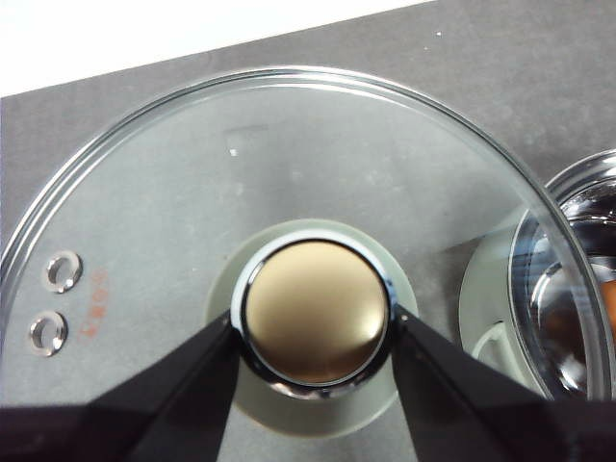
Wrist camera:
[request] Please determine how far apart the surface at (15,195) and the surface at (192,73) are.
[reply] 26 centimeters
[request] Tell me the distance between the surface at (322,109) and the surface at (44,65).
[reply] 33 centimeters
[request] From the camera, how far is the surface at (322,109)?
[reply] 52 centimeters
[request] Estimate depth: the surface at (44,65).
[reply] 52 centimeters
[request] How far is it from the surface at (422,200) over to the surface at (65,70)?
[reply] 46 centimeters
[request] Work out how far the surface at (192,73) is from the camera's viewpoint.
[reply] 56 centimeters
